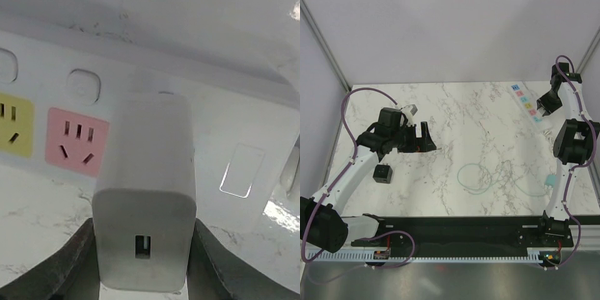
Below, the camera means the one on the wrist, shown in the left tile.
(1) What does the white adapter at (143, 182) measure across?
Solution: The real width of the white adapter at (143, 182) is roughly 29 mm.
(2) Of the two, the white adapter at (143, 182) and the power strip at (247, 124), which one is farther back?
Solution: Seen from the camera, of the white adapter at (143, 182) and the power strip at (247, 124) the further one is the power strip.
(3) How far apart, point to point, are the white adapter at (143, 182) and the power strip at (247, 124)?
Solution: Measured in 3D, the distance from the white adapter at (143, 182) to the power strip at (247, 124) is 81 mm.
(4) wondering how long the white adapter at (143, 182) is
Solution: The longest measurement of the white adapter at (143, 182) is around 72 mm.
